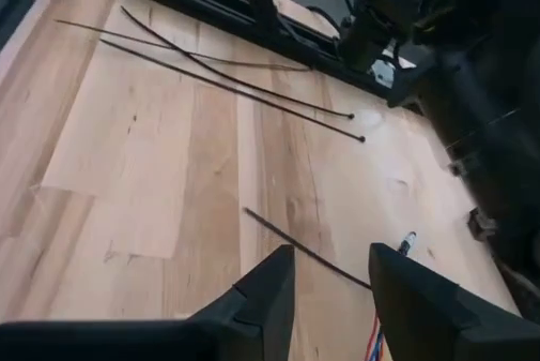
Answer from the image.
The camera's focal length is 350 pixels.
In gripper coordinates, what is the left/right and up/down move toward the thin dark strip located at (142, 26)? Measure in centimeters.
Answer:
The sideways and vertical offset from the gripper's axis to the thin dark strip located at (142, 26) is 17.3cm to the left and 9.3cm up.
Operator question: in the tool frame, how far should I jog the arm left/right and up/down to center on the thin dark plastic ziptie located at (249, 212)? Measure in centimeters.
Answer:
It's 5.4cm to the left and 5.7cm down in the gripper's frame.
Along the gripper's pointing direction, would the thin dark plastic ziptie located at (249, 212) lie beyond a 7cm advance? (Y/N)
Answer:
Y.
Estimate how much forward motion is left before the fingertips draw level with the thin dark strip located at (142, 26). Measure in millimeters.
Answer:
288mm ahead.
